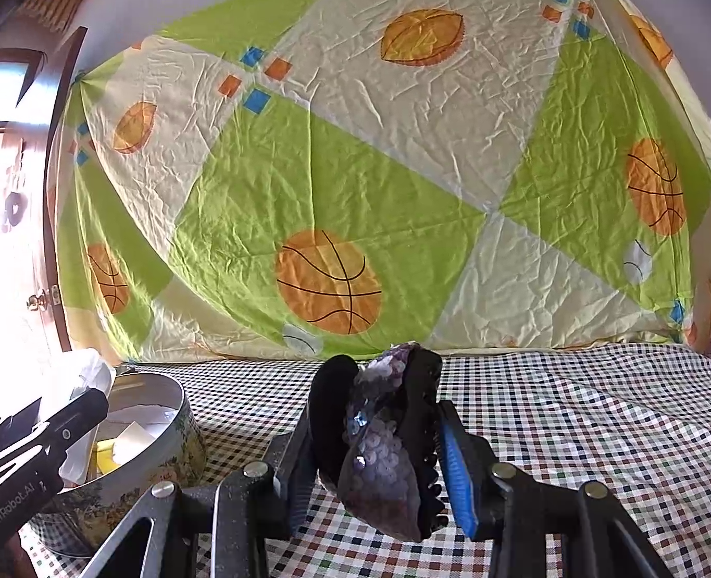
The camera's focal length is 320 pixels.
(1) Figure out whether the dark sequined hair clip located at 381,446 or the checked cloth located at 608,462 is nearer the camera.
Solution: The dark sequined hair clip, it seems.
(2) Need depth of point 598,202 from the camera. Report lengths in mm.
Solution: It's 356 millimetres away.
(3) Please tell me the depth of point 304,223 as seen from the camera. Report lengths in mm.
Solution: That's 451 millimetres.
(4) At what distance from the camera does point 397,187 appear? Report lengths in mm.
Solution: Roughly 418 millimetres from the viewpoint.
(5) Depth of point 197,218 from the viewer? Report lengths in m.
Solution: It's 0.486 metres away.
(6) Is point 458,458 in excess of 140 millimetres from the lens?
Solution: Nope
